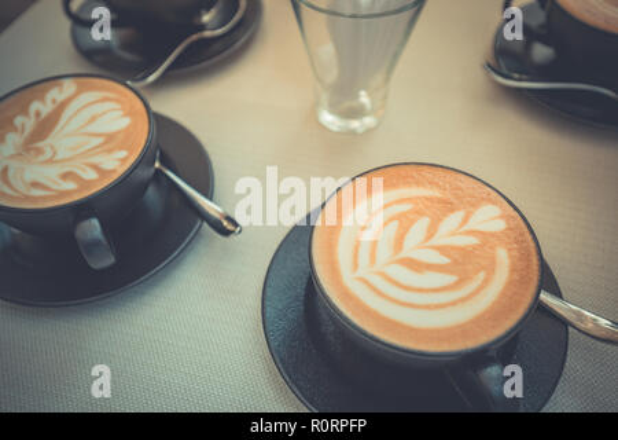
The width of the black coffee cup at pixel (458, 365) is 101 millimeters.
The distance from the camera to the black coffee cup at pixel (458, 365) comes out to 292 millimeters.
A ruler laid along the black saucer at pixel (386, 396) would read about 143 millimeters.
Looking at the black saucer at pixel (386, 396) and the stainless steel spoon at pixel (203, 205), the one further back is the stainless steel spoon.
